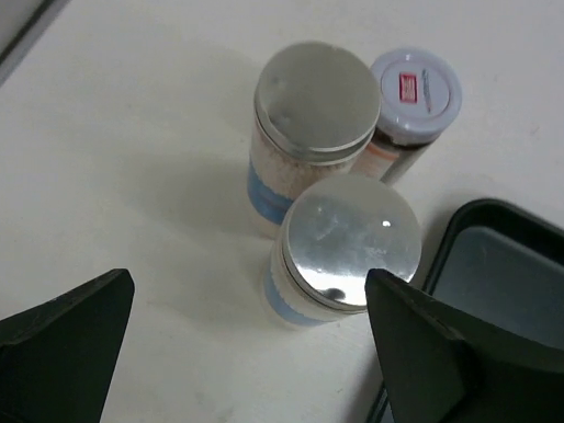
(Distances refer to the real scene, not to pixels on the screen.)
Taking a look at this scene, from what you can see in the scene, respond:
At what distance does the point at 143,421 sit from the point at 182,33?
31.7 centimetres

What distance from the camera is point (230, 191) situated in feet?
1.106

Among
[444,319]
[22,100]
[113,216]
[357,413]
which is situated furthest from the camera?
[22,100]

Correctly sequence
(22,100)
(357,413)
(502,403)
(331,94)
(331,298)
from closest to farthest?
(502,403) → (331,298) → (331,94) → (357,413) → (22,100)

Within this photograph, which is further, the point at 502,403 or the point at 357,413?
the point at 357,413

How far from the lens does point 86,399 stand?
0.107 m

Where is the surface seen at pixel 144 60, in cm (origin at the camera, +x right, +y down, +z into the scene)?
(-11.9, -12.9, 36.7)

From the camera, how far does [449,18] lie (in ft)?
1.370

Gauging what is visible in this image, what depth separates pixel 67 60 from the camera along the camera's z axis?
0.360 m

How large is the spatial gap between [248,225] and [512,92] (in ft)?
0.885

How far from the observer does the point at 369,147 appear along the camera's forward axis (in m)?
0.294

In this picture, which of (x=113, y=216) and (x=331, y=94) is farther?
(x=113, y=216)

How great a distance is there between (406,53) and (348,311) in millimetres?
182

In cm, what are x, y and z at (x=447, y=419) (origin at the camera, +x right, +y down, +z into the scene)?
(3.3, 4.1, 8.4)

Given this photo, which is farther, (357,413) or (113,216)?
(113,216)

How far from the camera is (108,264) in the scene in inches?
12.13

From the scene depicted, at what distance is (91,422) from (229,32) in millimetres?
350

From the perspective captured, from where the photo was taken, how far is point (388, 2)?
41.6cm

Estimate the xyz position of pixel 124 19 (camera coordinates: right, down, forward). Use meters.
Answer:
(-0.140, -0.171, 0.379)

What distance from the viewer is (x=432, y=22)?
414mm

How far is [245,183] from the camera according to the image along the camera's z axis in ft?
1.117

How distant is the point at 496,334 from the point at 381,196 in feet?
0.341
